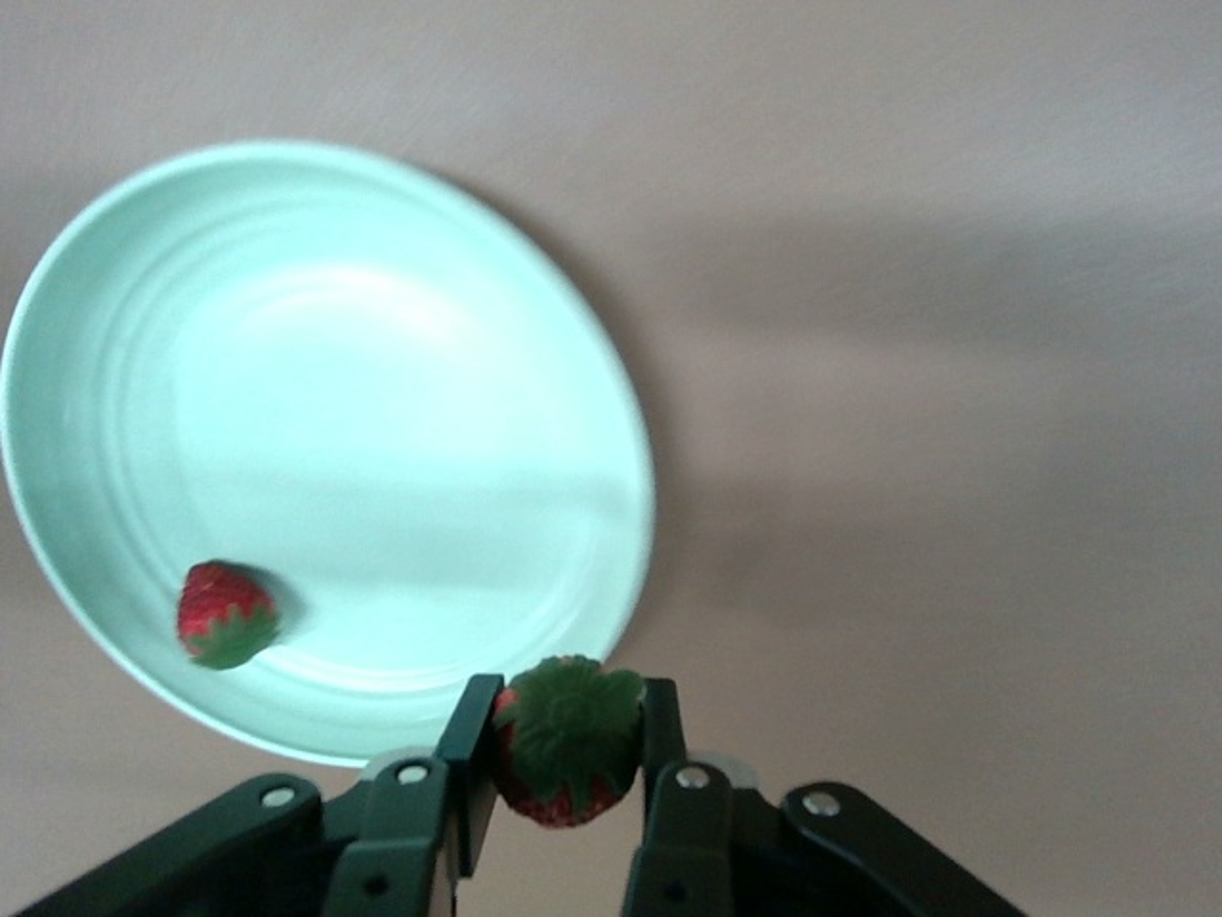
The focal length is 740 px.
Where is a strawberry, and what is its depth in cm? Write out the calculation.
Position in the image: (568, 734)
Edge pixels: (561, 828), (572, 656)
Size in the image = √((572 - 561)² + (828 - 656)²) = 172 px
True size ≈ 3.1 cm
Depth = focal length · true size / size in the image = 740 · 3.1 / 172 = 13.3 cm
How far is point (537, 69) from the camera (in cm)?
20.2
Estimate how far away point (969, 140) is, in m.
0.199
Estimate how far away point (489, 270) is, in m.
0.207
